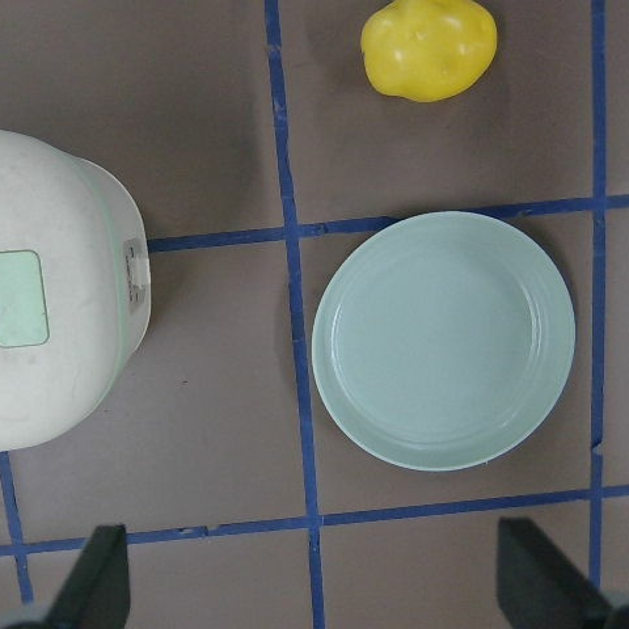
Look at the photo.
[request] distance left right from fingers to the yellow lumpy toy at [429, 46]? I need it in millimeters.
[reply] The TCP must translate sideways to align with the yellow lumpy toy at [429, 46], by 97 mm to the right.
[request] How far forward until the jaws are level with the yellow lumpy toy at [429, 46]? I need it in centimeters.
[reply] The axial distance from the jaws to the yellow lumpy toy at [429, 46] is 26.1 cm.
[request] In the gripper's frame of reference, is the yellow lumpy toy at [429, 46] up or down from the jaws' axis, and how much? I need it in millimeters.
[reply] The up/down move of the end effector in its own frame that lines it up with the yellow lumpy toy at [429, 46] is 213 mm up.
